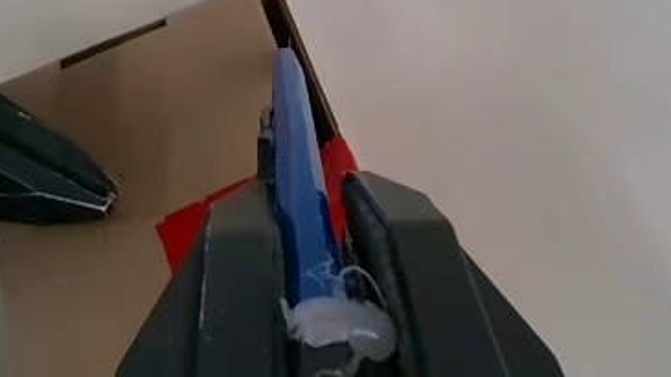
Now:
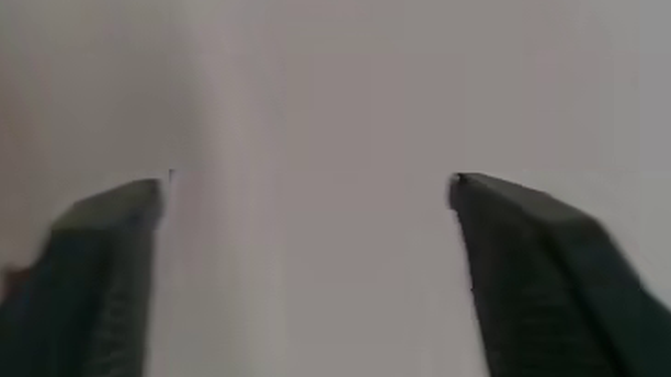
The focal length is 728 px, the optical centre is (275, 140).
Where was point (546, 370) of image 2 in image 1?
on the gripper
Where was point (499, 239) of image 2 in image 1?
on the gripper
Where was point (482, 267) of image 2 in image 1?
on the gripper
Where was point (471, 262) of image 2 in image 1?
on the gripper
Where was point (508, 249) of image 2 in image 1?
on the gripper
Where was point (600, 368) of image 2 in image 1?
on the gripper
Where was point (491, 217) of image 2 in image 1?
on the gripper
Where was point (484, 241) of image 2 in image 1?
on the gripper
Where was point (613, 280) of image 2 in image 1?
on the gripper
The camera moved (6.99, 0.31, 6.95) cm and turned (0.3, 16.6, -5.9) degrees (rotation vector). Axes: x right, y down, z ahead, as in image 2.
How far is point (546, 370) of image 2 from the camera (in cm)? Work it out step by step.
Same point in image 1: it moves with the camera, so can't triangulate
Estimated depth ~ 7.3 cm
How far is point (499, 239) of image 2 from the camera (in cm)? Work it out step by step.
Same point in image 1: it moves with the camera, so can't triangulate
Estimated depth ~ 8.5 cm
